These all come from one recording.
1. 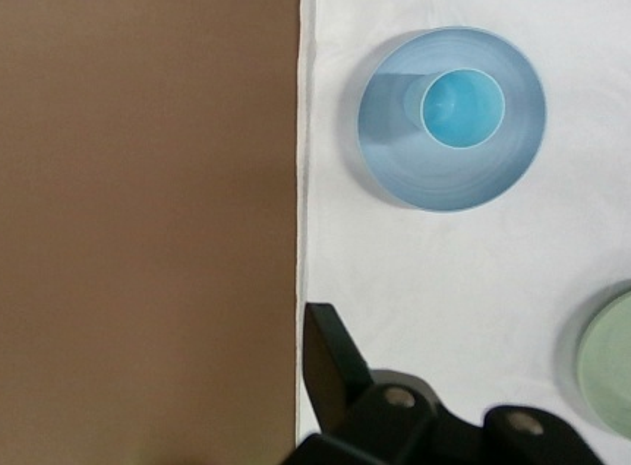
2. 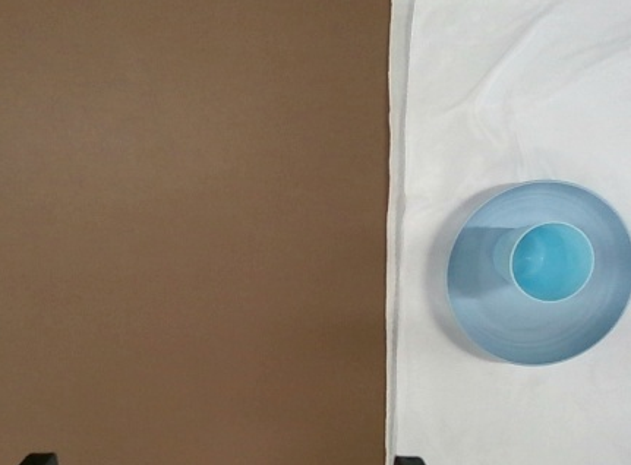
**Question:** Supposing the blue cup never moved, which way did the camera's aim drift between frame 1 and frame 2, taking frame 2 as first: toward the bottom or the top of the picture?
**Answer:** the bottom

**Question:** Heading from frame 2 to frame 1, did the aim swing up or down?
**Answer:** down

